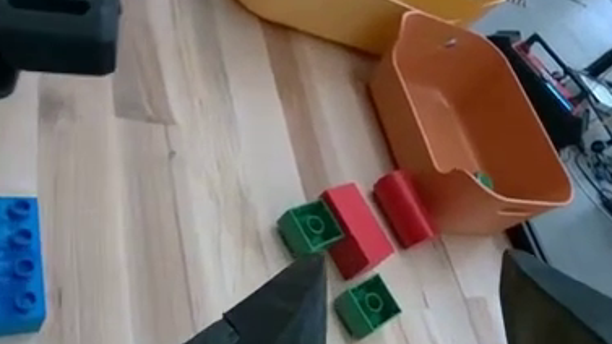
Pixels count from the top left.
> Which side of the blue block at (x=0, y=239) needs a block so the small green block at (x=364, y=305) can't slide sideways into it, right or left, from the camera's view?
right
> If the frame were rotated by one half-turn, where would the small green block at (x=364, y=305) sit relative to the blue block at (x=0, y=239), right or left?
left
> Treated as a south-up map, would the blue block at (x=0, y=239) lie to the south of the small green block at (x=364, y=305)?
yes
